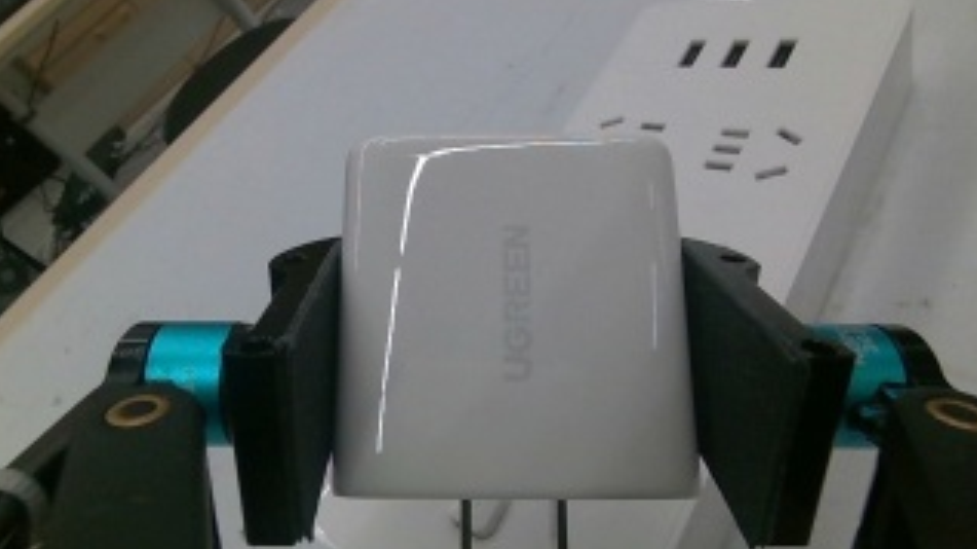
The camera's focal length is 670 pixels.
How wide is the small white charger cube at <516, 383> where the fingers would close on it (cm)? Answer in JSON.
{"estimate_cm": 4.0}
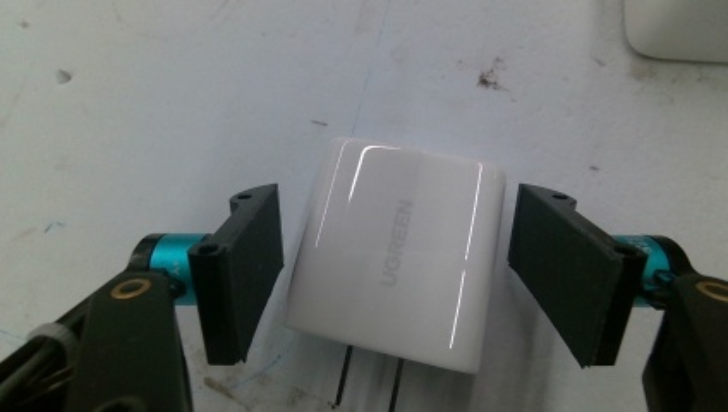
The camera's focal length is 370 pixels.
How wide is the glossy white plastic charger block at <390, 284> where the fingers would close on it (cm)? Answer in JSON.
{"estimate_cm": 4.4}
